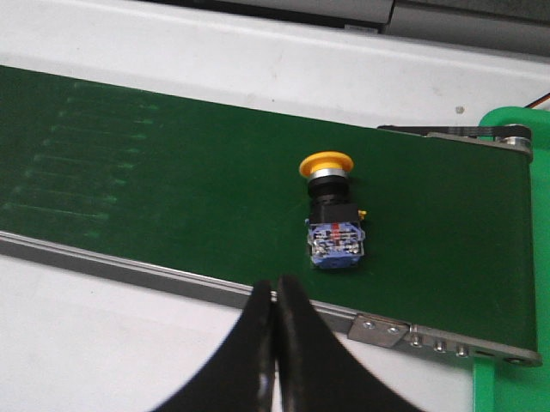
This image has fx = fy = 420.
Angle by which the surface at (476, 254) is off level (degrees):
0
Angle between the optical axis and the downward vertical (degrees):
26
